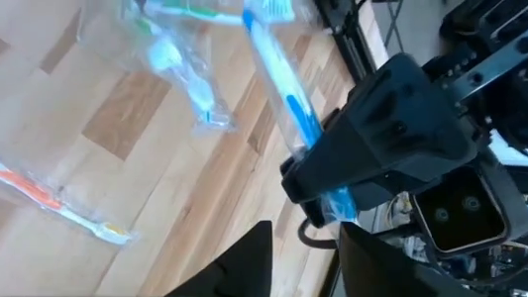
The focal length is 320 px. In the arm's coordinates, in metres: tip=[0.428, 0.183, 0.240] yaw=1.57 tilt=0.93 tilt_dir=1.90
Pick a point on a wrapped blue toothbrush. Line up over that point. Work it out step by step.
Wrapped blue toothbrush: at (280, 84)
Where the gripper would land: (49, 182)
Offset right in the picture: about 0.032 m
Offset up in the picture: about 0.058 m
Picture right, in the arm's axes = (cos(yaw), sin(yaw)) = (cos(1.57), sin(1.57)) = (0.001, 1.000)
Picture up, in the arm's axes = (-sin(yaw), cos(yaw)) = (-1.000, 0.001)
Move = offset right * picture right + offset up * picture up = 0.032 * (0.001, 1.000) + 0.058 * (-1.000, 0.001) = (-0.058, 0.032) m
Goal = tip + move = (0.428, 0.183) + (-0.058, 0.032) = (0.370, 0.215) m
Length of the move = sqrt((-0.058)^2 + 0.032^2) = 0.066 m
Lined up to begin with (within 0.02 m)? 0.066 >= 0.02, so no
